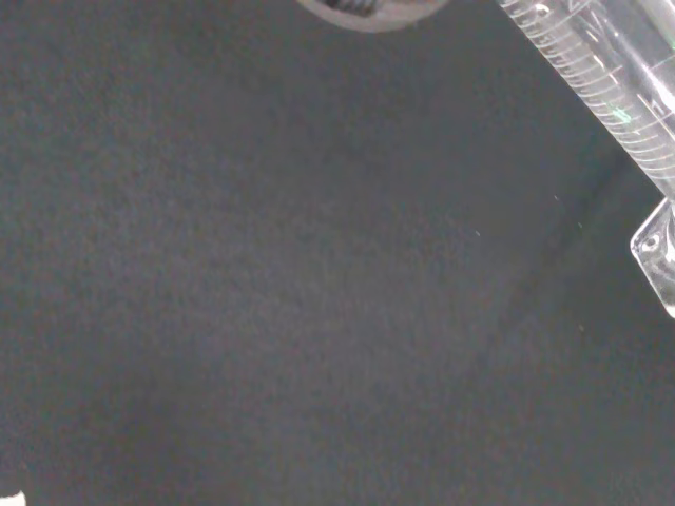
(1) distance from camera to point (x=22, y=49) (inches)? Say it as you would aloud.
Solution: Ten inches
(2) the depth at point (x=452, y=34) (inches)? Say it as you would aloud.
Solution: Eleven inches
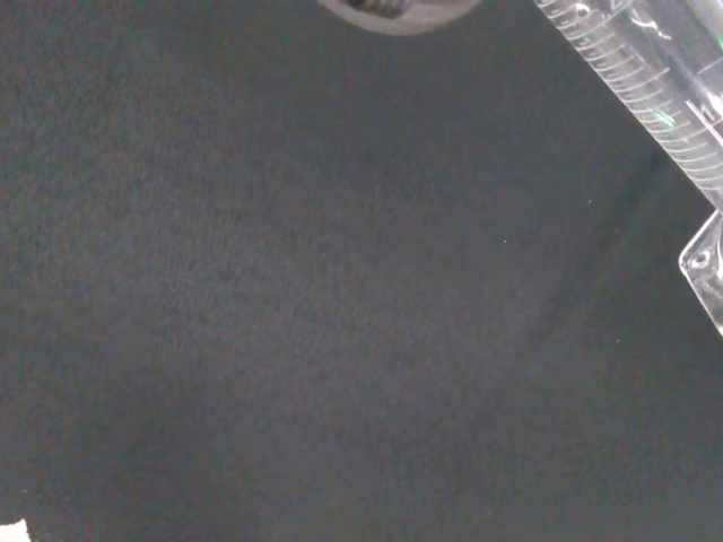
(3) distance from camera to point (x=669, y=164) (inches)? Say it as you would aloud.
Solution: Thirteen inches
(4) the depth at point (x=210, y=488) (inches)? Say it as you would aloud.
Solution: Fourteen inches
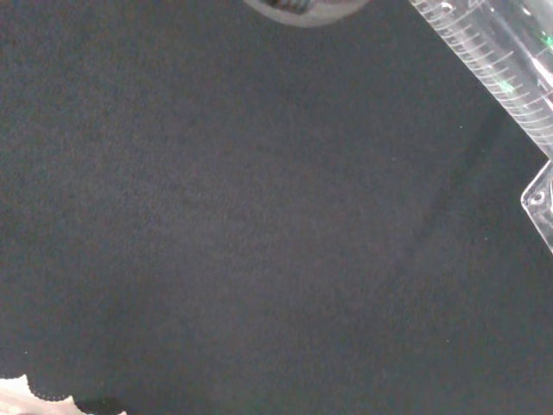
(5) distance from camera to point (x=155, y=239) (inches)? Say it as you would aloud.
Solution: Twelve inches
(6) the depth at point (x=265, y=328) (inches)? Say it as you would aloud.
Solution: Fourteen inches
